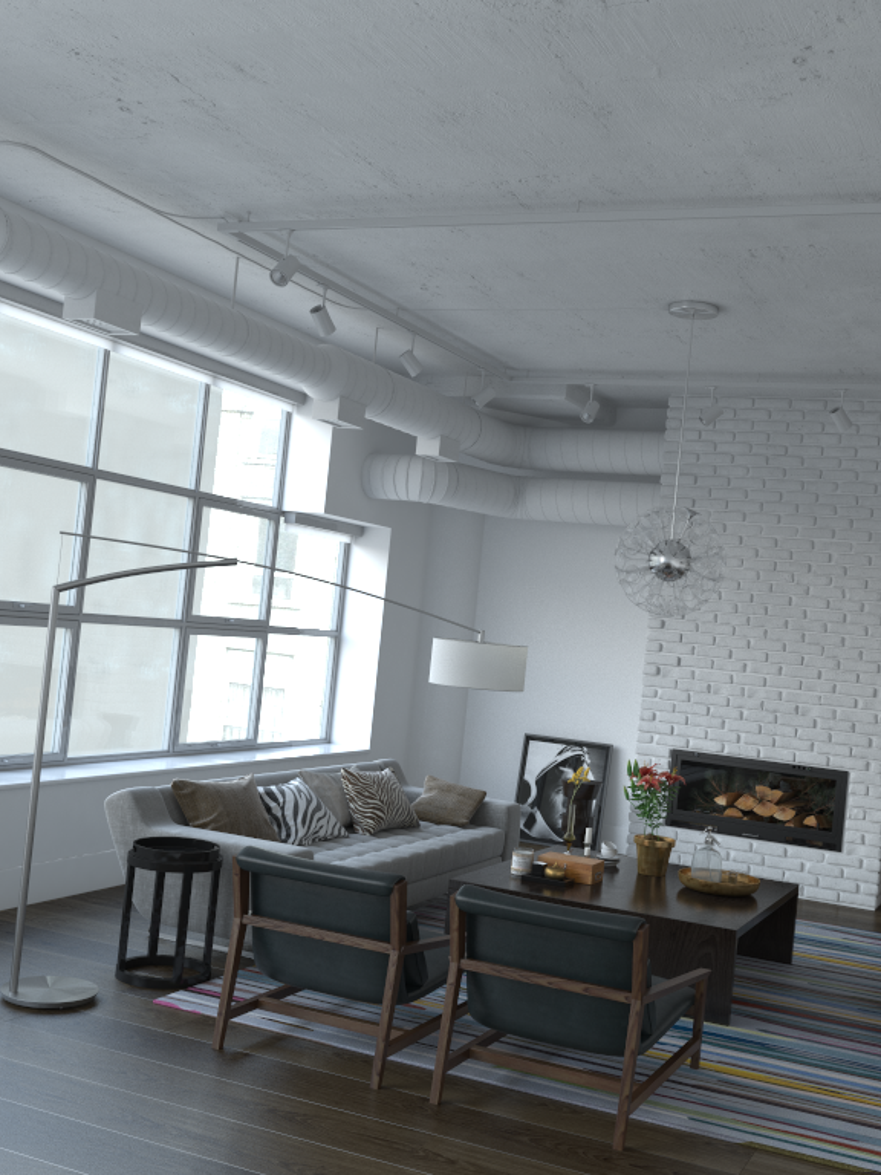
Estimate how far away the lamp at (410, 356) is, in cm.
761.6
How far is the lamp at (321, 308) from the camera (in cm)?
671.4
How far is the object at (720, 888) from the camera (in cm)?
640.7
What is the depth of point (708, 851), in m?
6.40
